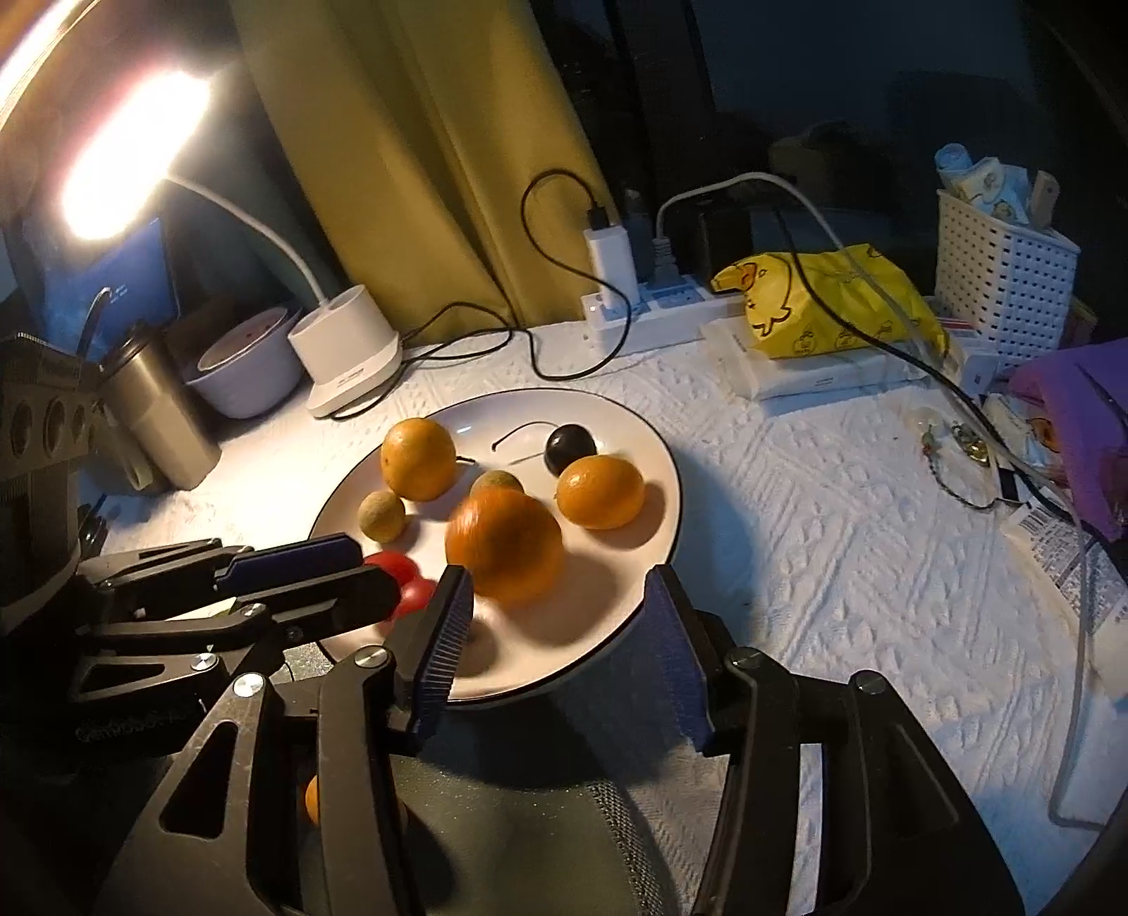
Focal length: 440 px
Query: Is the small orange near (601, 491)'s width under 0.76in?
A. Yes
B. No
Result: B
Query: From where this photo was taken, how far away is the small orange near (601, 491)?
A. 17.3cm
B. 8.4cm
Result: A
